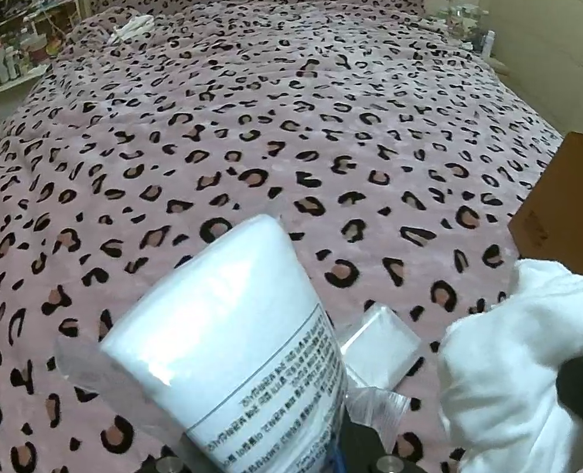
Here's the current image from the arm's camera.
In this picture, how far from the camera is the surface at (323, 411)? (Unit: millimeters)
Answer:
roughly 83 millimeters
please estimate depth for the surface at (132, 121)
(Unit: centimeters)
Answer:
roughly 56.9 centimeters
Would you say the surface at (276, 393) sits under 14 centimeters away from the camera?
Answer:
yes
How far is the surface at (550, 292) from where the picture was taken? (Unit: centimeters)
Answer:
roughly 10.5 centimeters
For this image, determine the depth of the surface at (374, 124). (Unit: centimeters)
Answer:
roughly 56.2 centimeters
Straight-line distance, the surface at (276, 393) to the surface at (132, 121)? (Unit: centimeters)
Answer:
roughly 61.5 centimeters
